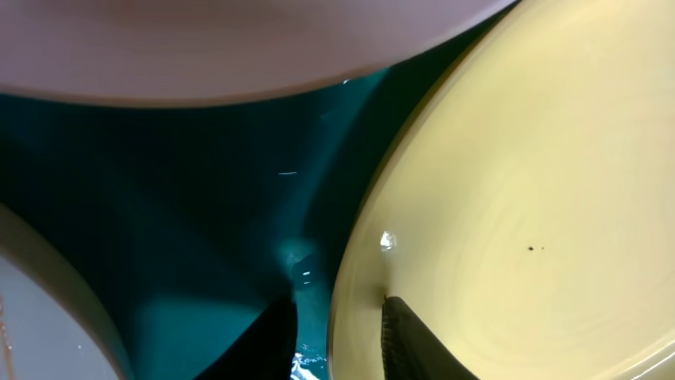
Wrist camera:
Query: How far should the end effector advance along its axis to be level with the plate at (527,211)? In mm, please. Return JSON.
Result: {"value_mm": 11}
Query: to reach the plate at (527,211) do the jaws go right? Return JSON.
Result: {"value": true}
